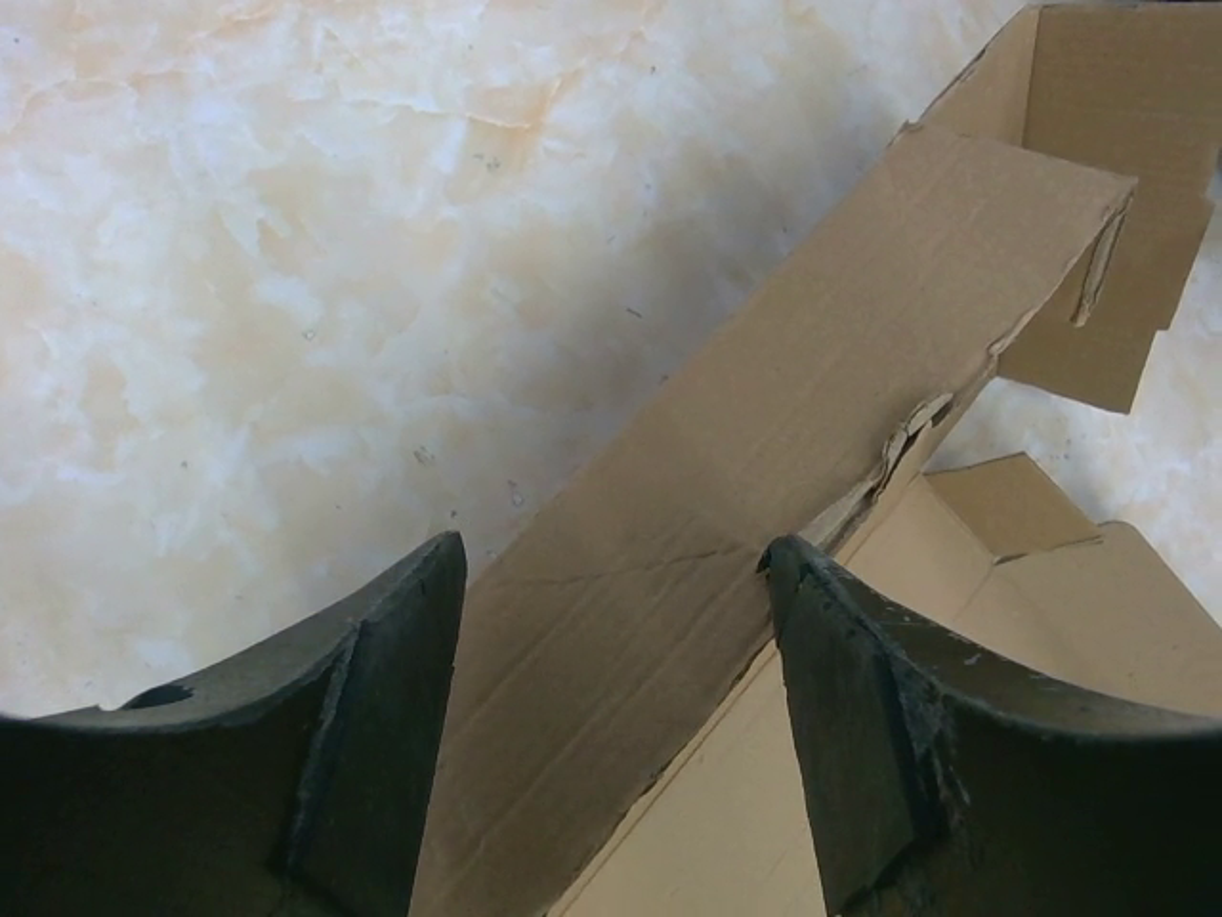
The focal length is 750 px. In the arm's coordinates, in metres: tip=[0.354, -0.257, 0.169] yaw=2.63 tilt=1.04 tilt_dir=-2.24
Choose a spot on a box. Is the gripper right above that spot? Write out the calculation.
Box: at (1020, 237)
Spot straight below the gripper: (614, 556)
Offset right in the image ≈ 0.098 m
Offset up in the image ≈ 0.075 m
Image right, in the arm's axes = (cos(yaw), sin(yaw)) = (cos(2.63), sin(2.63)) = (-0.872, 0.490)
Image up, in the arm's axes = (-sin(yaw), cos(yaw)) = (-0.490, -0.872)
Move = offset right × image right + offset up × image up = 0.098 × (-0.872, 0.490) + 0.075 × (-0.490, -0.872) = (-0.122, -0.017) m
New position = tip + move = (0.354, -0.257) + (-0.122, -0.017) = (0.232, -0.274) m
Length of the move = √((-0.122)² + (-0.017)²) = 0.123 m
Lined up (within 0.02 m)? 0.123 ≥ 0.02, so no
